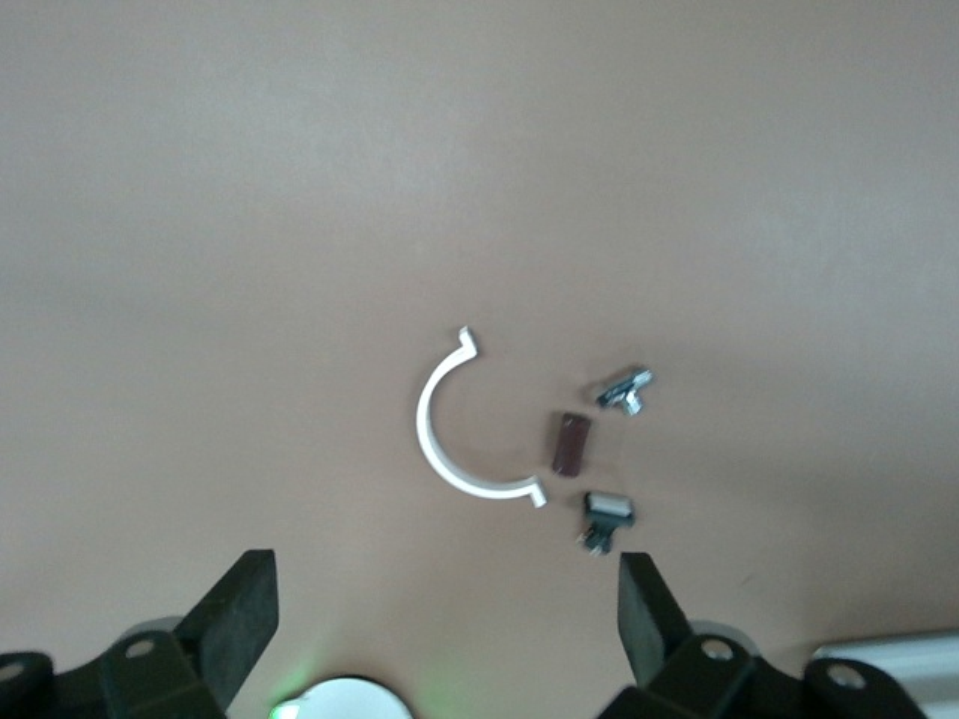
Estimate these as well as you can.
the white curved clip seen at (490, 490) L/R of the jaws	right
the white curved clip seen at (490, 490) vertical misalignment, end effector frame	down: 11 cm
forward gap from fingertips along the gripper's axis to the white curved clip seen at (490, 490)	43 cm
